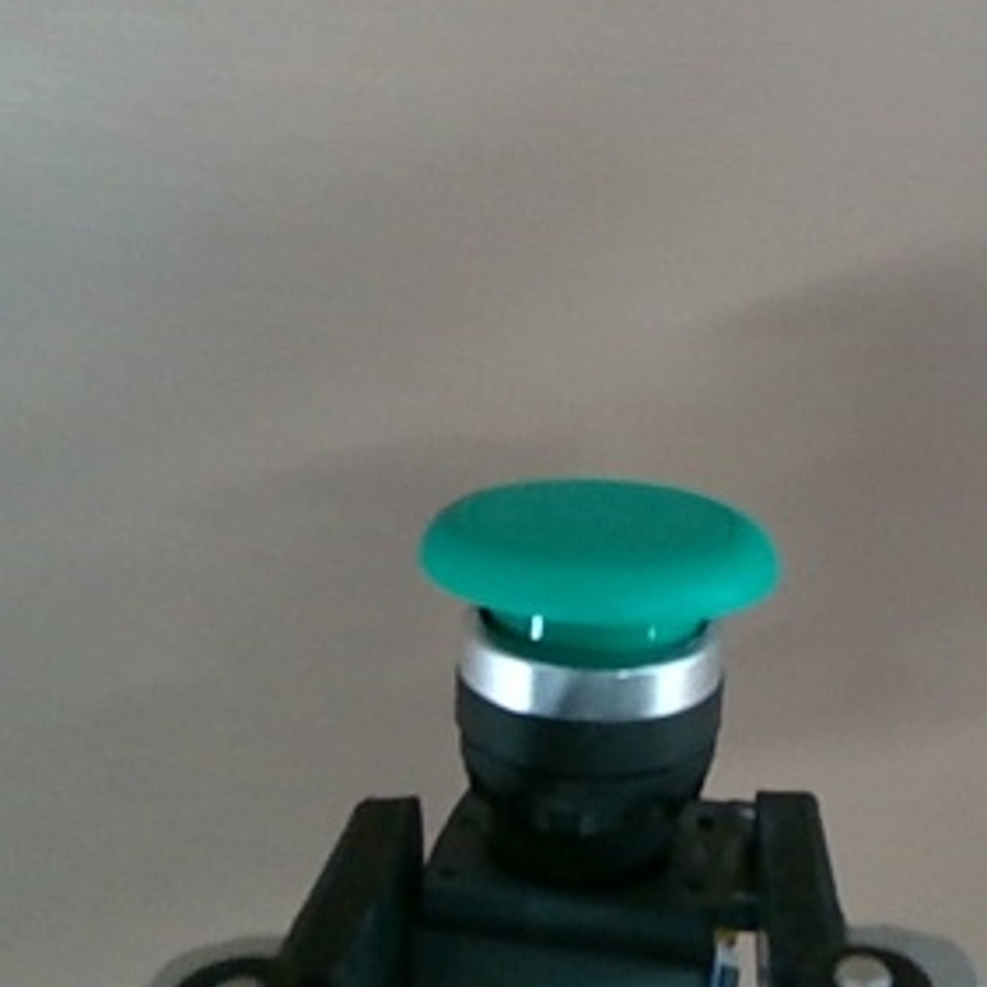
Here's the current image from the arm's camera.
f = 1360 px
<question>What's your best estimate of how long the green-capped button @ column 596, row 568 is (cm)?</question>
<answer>3.7 centimetres end to end.</answer>
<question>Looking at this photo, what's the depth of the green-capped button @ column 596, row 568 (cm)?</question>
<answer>It's about 13.9 centimetres away.</answer>
